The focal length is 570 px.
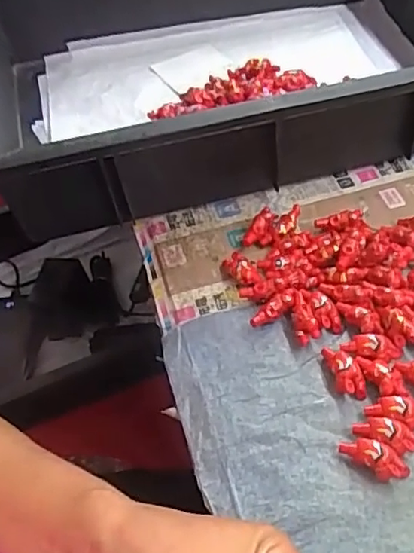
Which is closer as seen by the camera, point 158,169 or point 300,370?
point 300,370

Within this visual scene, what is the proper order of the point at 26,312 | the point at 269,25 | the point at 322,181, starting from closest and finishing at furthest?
the point at 322,181, the point at 269,25, the point at 26,312

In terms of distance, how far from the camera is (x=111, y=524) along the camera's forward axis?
25.9cm

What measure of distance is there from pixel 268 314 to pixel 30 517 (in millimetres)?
198

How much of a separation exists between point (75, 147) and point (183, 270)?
116 mm

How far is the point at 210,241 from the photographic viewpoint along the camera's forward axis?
473mm

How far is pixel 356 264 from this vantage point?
41.6 cm

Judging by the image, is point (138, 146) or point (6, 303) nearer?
point (138, 146)

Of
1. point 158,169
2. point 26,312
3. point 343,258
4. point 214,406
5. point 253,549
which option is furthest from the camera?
point 26,312

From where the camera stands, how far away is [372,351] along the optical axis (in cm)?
37.1

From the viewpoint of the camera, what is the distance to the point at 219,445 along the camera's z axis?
0.351 m

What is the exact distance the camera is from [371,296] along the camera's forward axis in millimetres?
399

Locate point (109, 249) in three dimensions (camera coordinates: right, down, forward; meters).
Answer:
(-0.135, -0.034, 0.847)

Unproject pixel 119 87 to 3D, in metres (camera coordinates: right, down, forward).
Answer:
(-0.089, -0.196, 0.644)

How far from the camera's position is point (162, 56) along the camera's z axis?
654 mm

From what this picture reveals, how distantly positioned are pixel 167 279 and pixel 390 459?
0.220m

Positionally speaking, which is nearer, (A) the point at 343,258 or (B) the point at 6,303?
(A) the point at 343,258

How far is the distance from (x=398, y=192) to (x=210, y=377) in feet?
0.776

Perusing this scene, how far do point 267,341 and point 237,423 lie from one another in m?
0.067

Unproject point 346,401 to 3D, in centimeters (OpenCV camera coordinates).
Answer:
(9.1, 8.2, 36.0)

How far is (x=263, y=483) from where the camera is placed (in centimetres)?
33.3

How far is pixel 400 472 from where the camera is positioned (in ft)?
1.038

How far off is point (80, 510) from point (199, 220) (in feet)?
0.902
